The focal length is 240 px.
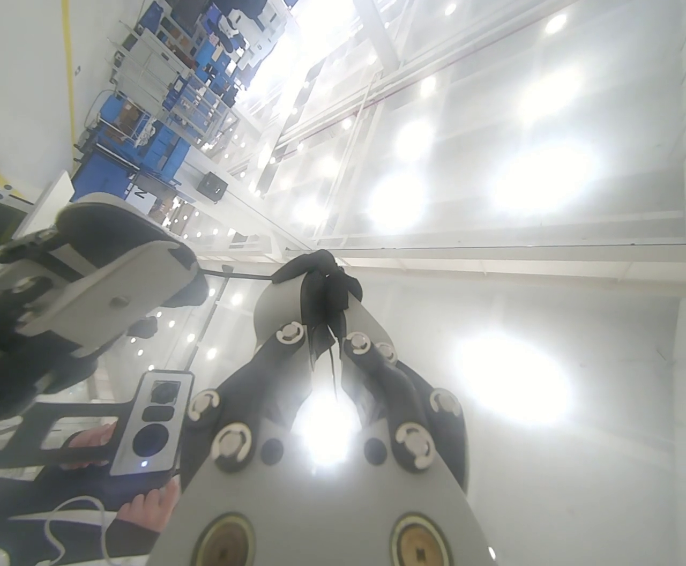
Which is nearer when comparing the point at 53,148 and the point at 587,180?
the point at 53,148

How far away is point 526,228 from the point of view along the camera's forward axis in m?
5.933

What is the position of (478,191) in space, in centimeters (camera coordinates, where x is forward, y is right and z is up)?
(677.9, 422.8, 256.0)

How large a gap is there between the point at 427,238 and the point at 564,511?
649.9 cm

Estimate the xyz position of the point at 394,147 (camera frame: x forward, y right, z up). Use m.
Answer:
(8.776, 2.361, 4.911)

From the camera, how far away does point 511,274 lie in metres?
6.205

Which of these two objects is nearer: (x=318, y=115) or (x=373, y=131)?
(x=373, y=131)

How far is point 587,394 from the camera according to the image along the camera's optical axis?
16.614 ft

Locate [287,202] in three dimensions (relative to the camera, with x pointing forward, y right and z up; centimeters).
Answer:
(1045.1, -186.2, 346.1)

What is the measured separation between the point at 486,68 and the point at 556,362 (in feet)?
29.891

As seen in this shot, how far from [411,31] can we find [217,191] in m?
10.560

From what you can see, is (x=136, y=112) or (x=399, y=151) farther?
(x=399, y=151)

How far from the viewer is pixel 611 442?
4.667 m

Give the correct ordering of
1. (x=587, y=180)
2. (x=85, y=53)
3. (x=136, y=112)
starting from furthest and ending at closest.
1. (x=587, y=180)
2. (x=136, y=112)
3. (x=85, y=53)

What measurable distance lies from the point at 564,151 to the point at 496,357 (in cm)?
545.3

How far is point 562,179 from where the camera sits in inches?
231.48

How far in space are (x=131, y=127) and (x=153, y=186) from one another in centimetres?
125.1

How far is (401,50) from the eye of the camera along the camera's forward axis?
973.8 centimetres

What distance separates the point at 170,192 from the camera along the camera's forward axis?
594.8 cm

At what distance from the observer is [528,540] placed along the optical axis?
4798 millimetres

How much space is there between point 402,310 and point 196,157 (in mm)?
6980

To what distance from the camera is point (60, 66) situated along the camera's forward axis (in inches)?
98.18

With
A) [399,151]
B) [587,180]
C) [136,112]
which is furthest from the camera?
[399,151]
